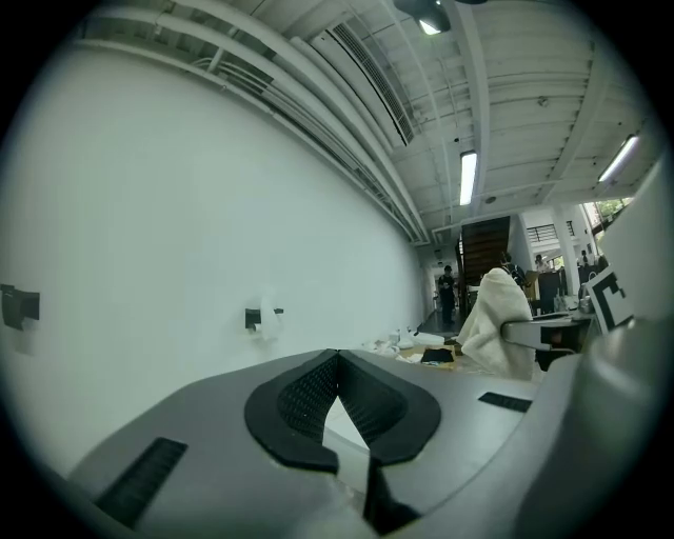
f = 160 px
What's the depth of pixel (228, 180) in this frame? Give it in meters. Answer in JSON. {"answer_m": 0.75}
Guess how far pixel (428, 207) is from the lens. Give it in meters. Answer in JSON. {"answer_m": 3.06}
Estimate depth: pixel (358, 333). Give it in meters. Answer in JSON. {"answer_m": 1.56}
